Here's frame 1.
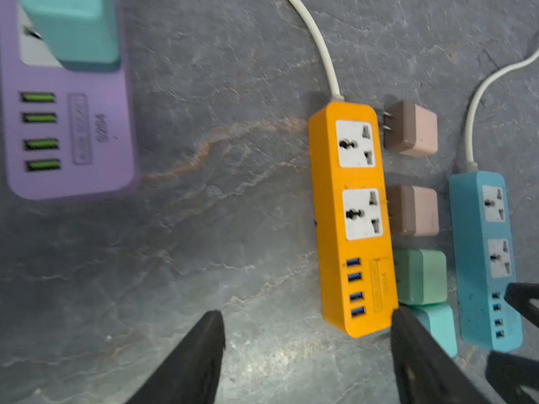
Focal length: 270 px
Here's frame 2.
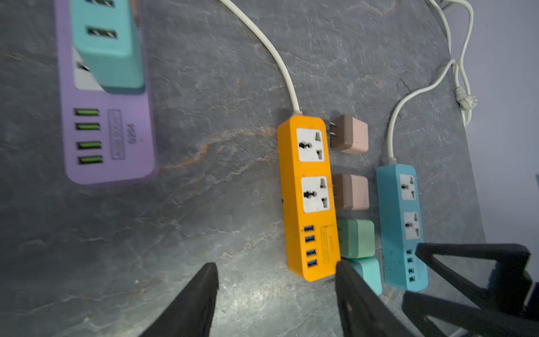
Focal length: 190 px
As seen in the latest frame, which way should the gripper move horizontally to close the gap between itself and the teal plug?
Right

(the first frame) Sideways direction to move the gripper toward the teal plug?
Right

